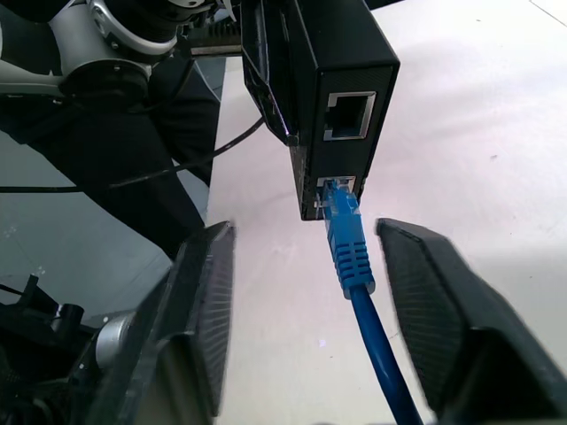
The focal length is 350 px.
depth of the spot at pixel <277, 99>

The depth is 10.7 cm.

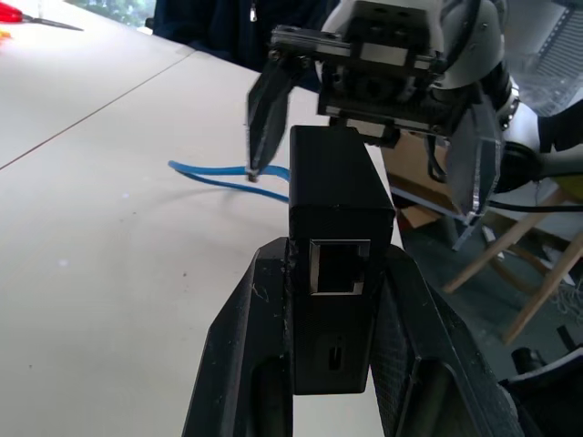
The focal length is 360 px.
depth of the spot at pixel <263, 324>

The depth is 6.2 cm.

